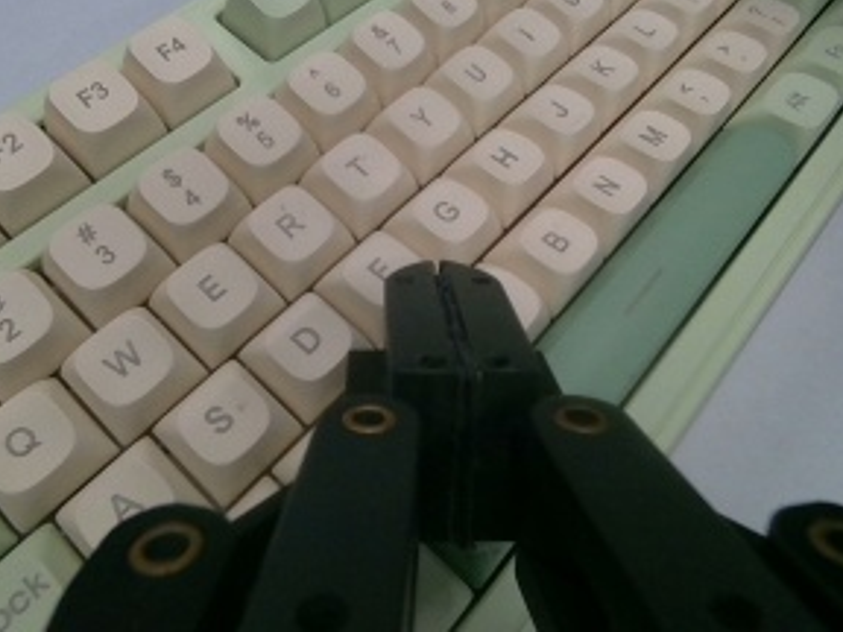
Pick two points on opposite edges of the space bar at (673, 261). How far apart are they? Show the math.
Actual size ≈ 1.7 cm
Opposite edges: (634, 232), (706, 287)
Size in the image = √((706 - 634)² + (287 - 232)²) = 91 px
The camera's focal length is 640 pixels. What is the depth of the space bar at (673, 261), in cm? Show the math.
Depth = focal length · actual size / size in the image = 640 · 1.7 / 91 = 12.0 cm
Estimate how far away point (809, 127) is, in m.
0.141
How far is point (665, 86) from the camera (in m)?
0.147
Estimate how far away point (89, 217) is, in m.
0.113
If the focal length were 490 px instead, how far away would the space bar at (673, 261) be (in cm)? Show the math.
Depth = focal length · actual size / size in the image = 490 · 1.7 / 91 = 9.2 cm
